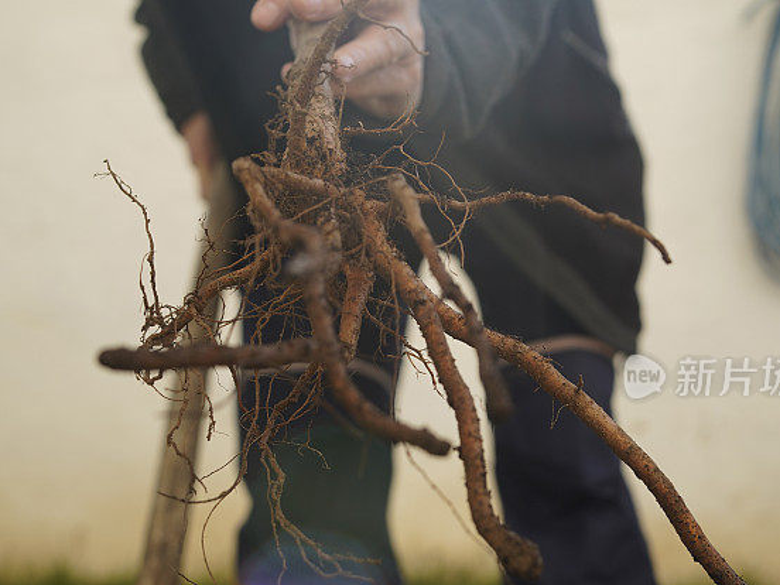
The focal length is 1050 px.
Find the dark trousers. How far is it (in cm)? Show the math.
Position in the image: (527, 479)
Edge pixels: (247, 479), (637, 526)
Apparent span = √((637 - 247)² + (526 - 479)²) = 393 px
Actual span ≈ 47.0 cm
Depth = focal length · actual span / apparent span = 1050 · 47.0 / 393 = 125.6 cm
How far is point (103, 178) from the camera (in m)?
1.150
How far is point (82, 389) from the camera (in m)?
1.464
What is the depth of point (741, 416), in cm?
109.6
